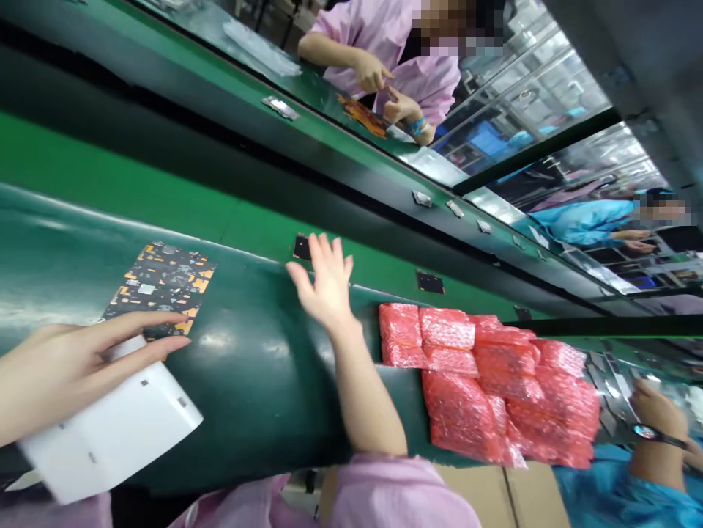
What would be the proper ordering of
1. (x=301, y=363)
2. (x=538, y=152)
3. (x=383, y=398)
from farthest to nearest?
(x=538, y=152) → (x=301, y=363) → (x=383, y=398)

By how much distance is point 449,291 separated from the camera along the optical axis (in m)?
0.73

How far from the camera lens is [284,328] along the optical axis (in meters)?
0.34

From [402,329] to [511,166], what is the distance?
2.887ft

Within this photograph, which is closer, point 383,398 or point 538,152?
point 383,398

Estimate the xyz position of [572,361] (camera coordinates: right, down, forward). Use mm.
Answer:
(441, 266, 586)

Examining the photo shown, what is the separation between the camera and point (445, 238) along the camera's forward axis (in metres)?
0.82

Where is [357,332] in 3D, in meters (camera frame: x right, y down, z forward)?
(0.005, 0.118, 0.311)

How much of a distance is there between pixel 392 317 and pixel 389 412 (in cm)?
17.5

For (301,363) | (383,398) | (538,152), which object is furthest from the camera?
(538,152)

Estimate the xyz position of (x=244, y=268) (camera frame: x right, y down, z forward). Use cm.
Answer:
(-16.2, 1.0, 32.6)

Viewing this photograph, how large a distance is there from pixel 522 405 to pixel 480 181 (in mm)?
911

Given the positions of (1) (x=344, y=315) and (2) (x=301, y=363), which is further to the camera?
(2) (x=301, y=363)

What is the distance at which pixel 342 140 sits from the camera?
692mm

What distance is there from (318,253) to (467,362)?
380 mm

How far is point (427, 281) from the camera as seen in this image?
0.65 meters

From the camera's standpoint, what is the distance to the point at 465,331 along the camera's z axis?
487mm

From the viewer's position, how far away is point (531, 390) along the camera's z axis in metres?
0.44

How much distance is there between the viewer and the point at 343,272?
0.34m

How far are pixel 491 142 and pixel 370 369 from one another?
3475 millimetres

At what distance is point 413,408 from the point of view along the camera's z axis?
453 mm

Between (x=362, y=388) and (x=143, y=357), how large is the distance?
0.806 ft
